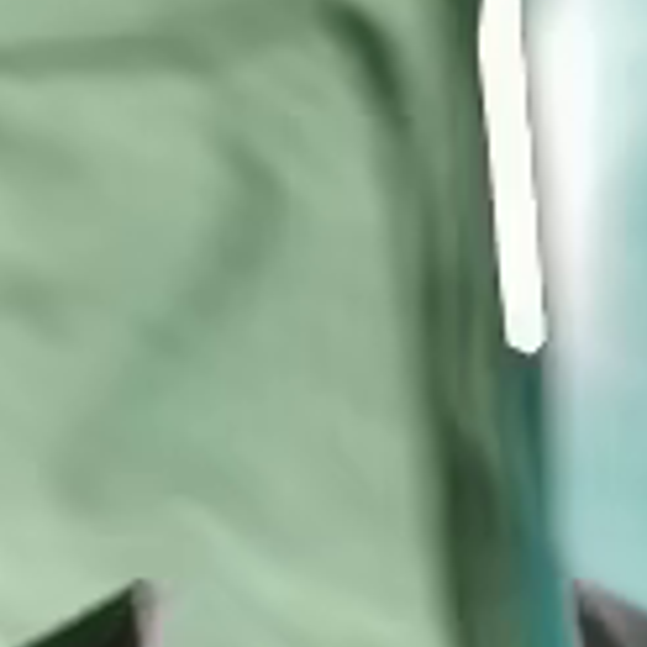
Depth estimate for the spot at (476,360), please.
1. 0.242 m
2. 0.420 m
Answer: 1
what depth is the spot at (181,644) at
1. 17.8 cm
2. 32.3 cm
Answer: 2
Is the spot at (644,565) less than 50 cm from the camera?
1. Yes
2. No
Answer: 1
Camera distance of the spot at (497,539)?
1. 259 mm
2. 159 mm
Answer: 1
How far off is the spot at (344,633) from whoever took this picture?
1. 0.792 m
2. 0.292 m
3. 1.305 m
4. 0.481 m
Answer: 2
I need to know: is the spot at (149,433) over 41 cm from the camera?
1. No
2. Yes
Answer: 1
